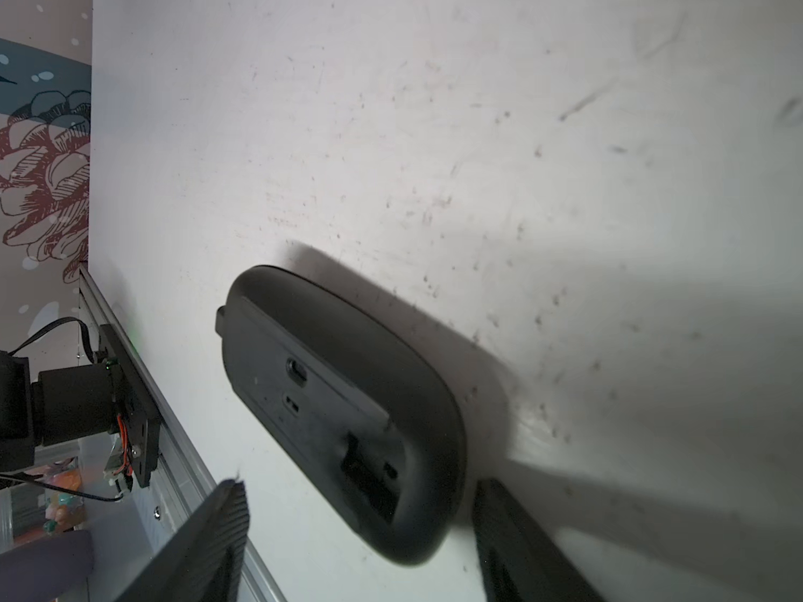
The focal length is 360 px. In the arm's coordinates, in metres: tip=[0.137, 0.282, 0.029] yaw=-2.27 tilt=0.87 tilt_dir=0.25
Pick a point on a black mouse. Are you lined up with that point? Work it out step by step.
Black mouse: pixel (343, 408)
Going straight down, the gripper lands at: (368, 495)
Offset right in the picture ≈ -0.007 m
Offset up in the picture ≈ 0.020 m
Picture right, in the arm's axes = (cos(yaw), sin(yaw)) = (cos(-2.27), sin(-2.27)) = (-0.644, -0.765)
Picture up, in the arm's axes = (-sin(yaw), cos(yaw)) = (0.765, -0.644)
Move = offset right · picture right + offset up · picture up = -0.007 · (-0.644, -0.765) + 0.020 · (0.765, -0.644) = (0.020, -0.008) m
Goal = tip + move = (0.137, 0.282) + (0.020, -0.008) = (0.157, 0.274) m
Length of the move = √(0.020² + (-0.008)²) = 0.022 m
Lined up (within 0.02 m)? 0.022 ≥ 0.02, so no
